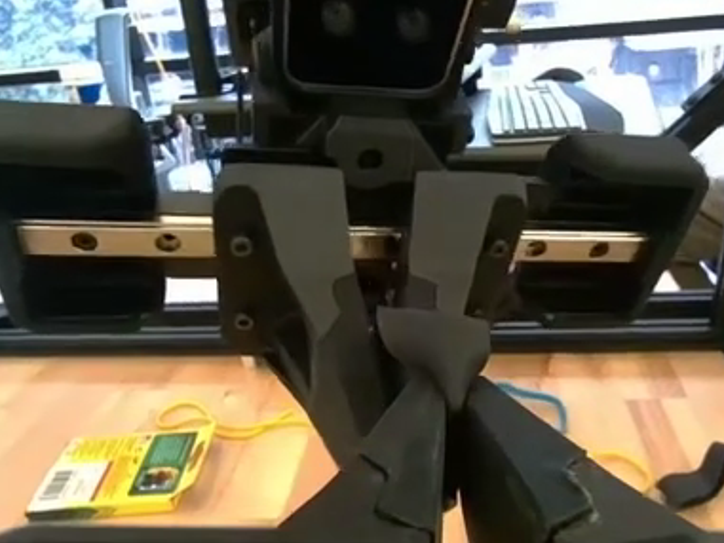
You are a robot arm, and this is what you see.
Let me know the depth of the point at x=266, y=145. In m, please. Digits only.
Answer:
0.167
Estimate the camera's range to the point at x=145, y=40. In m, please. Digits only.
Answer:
2.946
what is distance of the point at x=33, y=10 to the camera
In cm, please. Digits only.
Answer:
310.1
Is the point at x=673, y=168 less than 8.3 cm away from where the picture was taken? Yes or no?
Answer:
no
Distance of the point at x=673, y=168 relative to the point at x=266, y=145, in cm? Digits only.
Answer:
10.9
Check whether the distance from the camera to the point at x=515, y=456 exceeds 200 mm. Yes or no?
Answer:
no
